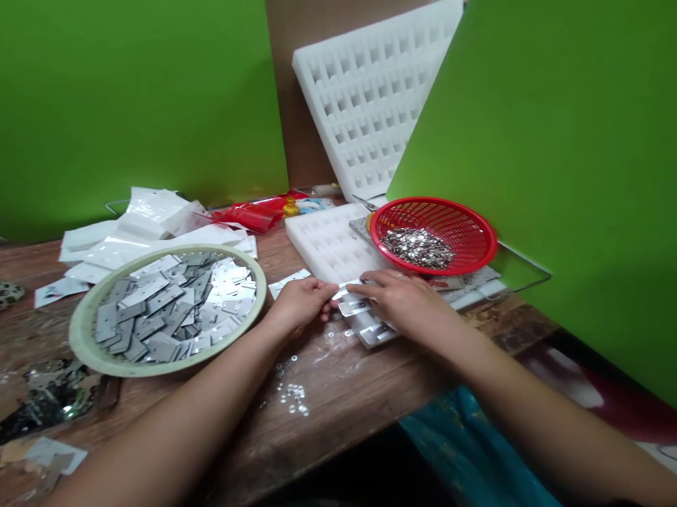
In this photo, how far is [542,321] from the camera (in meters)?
0.410

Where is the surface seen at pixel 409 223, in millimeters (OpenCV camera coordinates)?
(121, -70, 399)

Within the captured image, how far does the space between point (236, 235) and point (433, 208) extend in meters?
0.364

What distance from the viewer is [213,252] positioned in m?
0.355

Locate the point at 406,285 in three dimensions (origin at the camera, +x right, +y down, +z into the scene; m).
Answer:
(0.077, 0.049, 0.264)

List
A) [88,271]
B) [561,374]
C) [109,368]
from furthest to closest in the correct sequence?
1. [561,374]
2. [88,271]
3. [109,368]

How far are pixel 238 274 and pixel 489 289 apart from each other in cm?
39.3

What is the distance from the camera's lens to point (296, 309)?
0.846ft

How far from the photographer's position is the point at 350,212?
1.613ft

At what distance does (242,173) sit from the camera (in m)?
0.627

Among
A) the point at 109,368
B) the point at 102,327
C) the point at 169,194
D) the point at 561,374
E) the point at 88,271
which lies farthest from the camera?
the point at 561,374

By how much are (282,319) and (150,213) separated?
39.5 cm

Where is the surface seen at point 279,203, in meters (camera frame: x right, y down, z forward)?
(-0.163, -0.180, 0.592)

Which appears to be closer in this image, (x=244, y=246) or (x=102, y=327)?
(x=102, y=327)

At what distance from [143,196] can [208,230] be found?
159 millimetres

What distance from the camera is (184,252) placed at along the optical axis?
345 mm

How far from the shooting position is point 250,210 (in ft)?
1.537

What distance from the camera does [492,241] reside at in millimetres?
318

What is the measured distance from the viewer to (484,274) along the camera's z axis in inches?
14.32

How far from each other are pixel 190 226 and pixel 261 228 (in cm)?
15.3

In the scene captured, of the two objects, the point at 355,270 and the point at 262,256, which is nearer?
the point at 355,270

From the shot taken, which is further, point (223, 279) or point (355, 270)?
point (355, 270)

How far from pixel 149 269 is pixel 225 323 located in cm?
17.4
